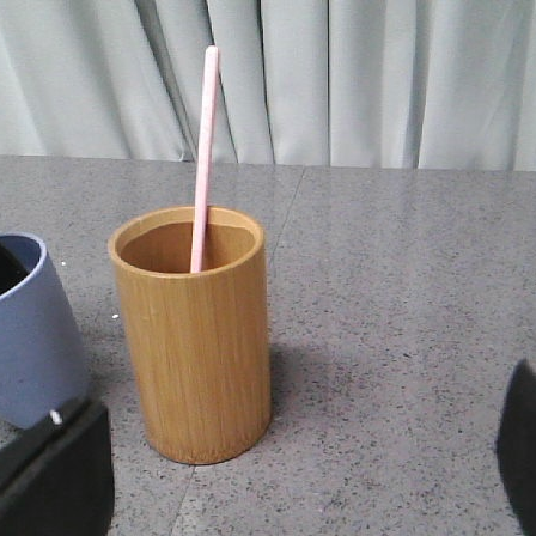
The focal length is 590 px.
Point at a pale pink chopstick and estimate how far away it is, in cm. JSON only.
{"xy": [212, 54], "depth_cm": 33.1}
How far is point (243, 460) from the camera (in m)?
0.347
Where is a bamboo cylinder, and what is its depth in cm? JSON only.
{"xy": [195, 326], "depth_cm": 29.1}
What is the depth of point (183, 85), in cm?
70.9
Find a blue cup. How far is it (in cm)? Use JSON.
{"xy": [12, 346], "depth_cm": 33.0}
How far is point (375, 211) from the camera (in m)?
0.627
